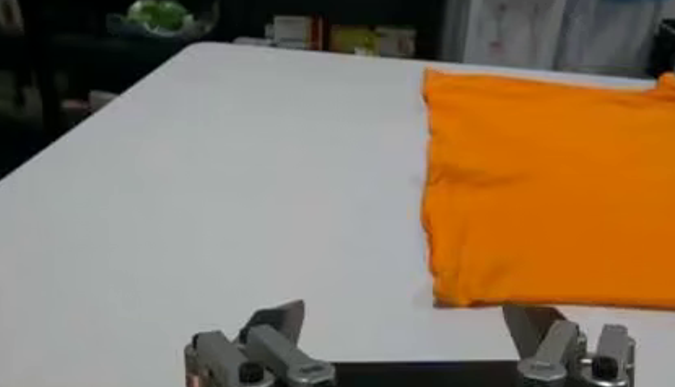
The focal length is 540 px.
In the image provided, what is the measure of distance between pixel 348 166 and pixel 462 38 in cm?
139.1

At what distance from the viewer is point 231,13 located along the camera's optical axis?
6.745 ft

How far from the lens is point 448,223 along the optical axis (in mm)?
386

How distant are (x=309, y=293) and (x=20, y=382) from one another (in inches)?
5.88

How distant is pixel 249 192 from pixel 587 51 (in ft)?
6.458

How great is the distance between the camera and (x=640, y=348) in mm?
286

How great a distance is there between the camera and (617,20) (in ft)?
6.327

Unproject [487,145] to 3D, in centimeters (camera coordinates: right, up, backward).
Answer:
(14.5, 4.6, -50.5)

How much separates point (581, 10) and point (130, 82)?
1.695m

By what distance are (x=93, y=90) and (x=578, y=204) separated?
210.0 centimetres

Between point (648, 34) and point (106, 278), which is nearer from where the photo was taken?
point (106, 278)

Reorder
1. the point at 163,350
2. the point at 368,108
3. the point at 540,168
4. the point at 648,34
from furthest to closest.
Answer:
the point at 648,34 → the point at 368,108 → the point at 540,168 → the point at 163,350

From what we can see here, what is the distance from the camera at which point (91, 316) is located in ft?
1.012

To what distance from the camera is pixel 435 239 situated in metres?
0.368

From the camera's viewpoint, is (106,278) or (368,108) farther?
(368,108)

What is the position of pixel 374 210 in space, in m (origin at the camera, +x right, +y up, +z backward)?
(0.029, -0.013, -0.407)

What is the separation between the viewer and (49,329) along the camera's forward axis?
0.300 m

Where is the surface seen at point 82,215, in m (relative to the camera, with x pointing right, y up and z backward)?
(-0.179, -0.015, -0.394)

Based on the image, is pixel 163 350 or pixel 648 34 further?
pixel 648 34

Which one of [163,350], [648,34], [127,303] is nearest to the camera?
[163,350]

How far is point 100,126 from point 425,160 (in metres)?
0.311

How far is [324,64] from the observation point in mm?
718

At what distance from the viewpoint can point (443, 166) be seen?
1.507 feet
